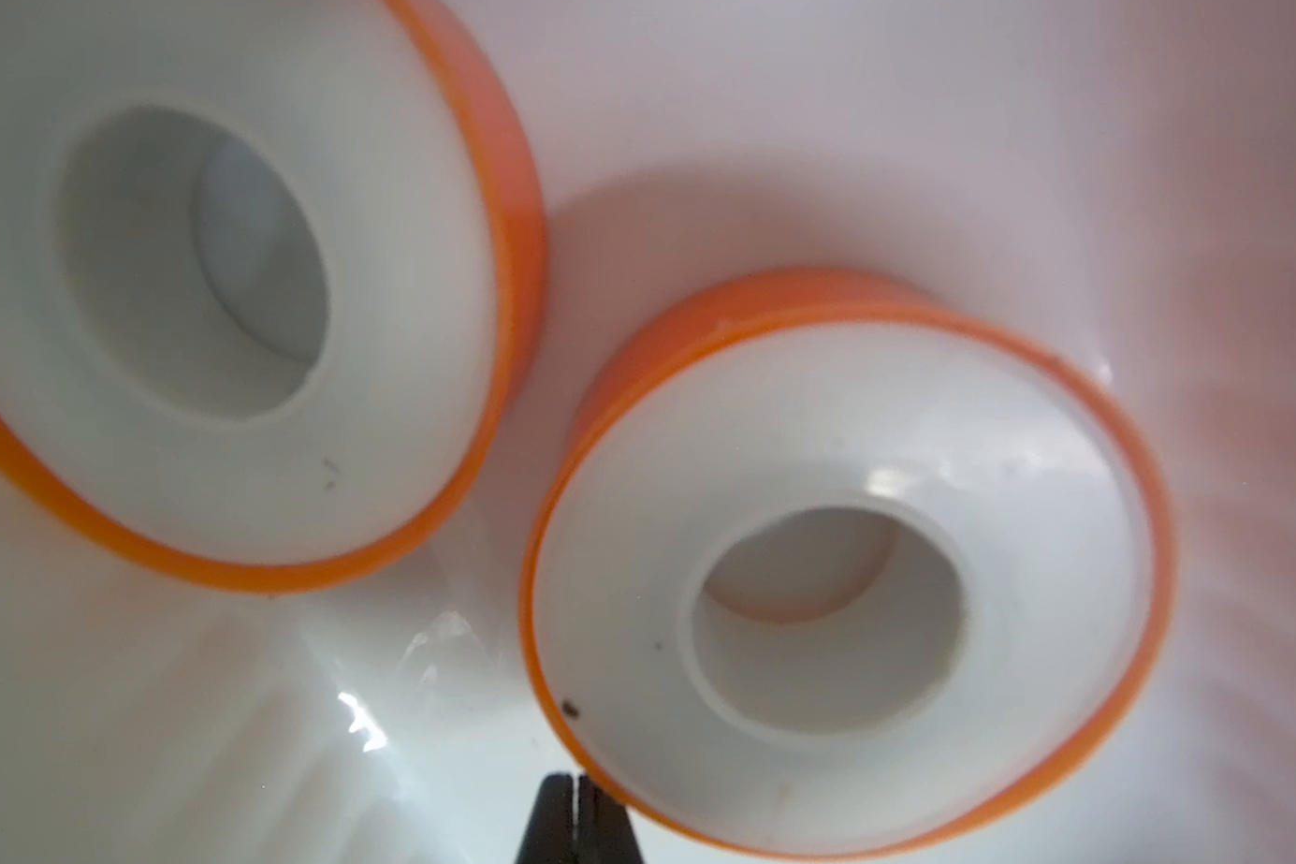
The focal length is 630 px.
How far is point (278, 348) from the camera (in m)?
0.09
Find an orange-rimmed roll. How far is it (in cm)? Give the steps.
Pixel: (808, 415)
Edge pixels: (563, 469), (1137, 693)
Size in the image = √((1137 − 563)² + (693 − 469)²) = 616 px
Physical size ≈ 6.7 cm
Distance = focal length × physical size / size in the image = 630 × 6.7 / 616 = 6.9 cm
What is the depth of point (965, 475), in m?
0.06
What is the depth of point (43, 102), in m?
0.06
